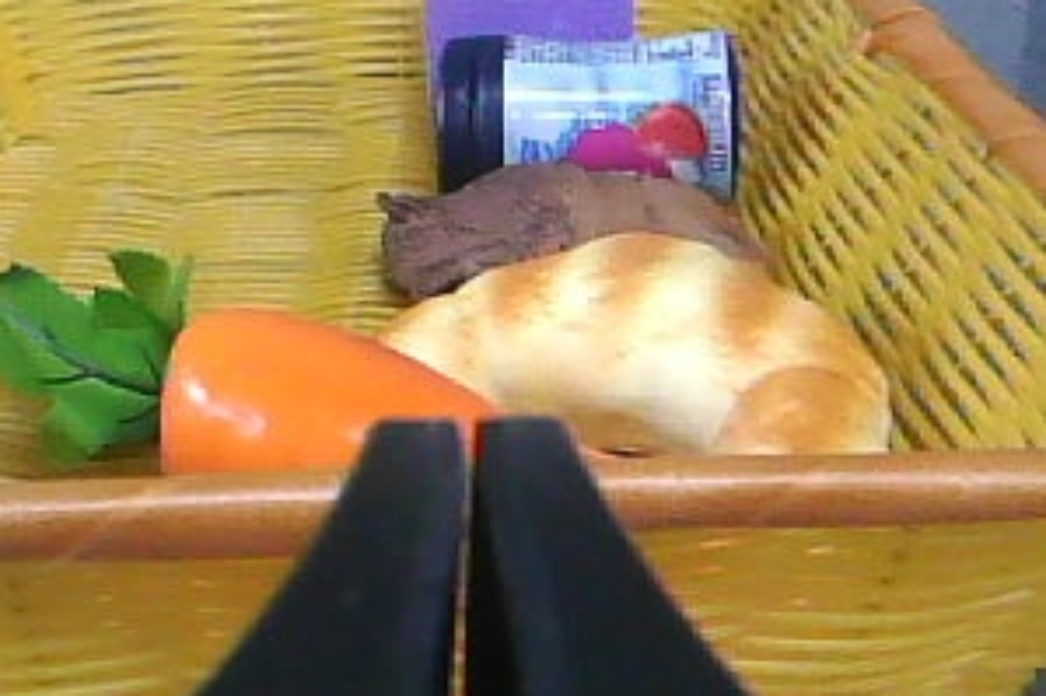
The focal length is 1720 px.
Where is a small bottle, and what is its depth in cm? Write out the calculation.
Position in the image: (652, 103)
Edge pixels: (435, 113), (736, 113)
Size in the image = 736 - 435 = 301 px
Physical size ≈ 7.7 cm
Depth = focal length · physical size / size in the image = 1720 · 7.7 / 301 = 44.0 cm
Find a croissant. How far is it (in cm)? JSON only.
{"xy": [659, 341], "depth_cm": 32.2}
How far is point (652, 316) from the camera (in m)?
0.325
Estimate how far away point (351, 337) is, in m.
0.315
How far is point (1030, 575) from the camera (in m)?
0.228
